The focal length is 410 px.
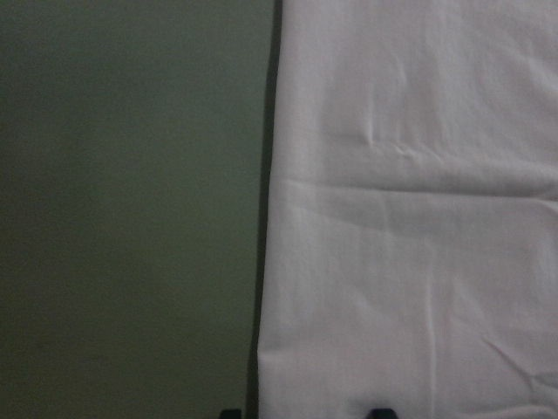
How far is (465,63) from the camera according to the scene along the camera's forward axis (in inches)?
7.45

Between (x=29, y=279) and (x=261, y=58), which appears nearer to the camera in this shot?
(x=29, y=279)

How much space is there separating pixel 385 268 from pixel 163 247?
93 millimetres

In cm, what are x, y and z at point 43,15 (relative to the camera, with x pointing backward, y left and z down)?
(-16.7, 9.8, -8.2)

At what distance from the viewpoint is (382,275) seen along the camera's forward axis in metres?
0.172

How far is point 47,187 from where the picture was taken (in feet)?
0.524

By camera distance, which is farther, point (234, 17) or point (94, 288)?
point (234, 17)

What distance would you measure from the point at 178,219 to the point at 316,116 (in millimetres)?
73

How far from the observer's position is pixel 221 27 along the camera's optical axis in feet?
0.580

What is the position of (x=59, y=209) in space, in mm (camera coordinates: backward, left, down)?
(-159, 86, -1)

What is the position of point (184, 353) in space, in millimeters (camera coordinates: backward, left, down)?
(-158, 37, 55)

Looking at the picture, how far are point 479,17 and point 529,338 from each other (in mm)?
150

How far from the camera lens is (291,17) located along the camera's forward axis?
0.592 ft

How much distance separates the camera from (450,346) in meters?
0.171

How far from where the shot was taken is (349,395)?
16.1cm

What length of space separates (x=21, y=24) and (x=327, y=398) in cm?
19.6

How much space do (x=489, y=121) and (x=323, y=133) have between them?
0.260 feet

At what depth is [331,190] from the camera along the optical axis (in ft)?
0.570

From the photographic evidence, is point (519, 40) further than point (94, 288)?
Yes

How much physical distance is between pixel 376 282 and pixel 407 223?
2.9 cm

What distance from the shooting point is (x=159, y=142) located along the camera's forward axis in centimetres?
16.8
